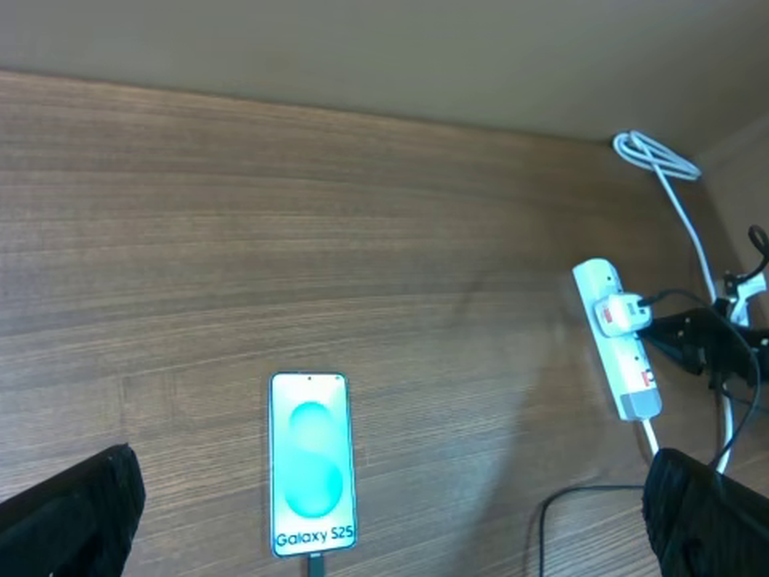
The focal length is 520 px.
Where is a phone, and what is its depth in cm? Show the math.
Location: (313, 504)
Edges: (269, 465), (352, 462)
Size in pixels = sqrt((352 - 269)**2 + (465 - 462)**2) = 83 px
Physical size ~ 7.0 cm
Distance = focal length * physical size / size in pixels = 520 * 7.0 / 83 = 43.9 cm
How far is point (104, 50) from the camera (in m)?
0.453
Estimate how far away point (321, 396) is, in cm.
45.9
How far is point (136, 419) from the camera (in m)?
0.394
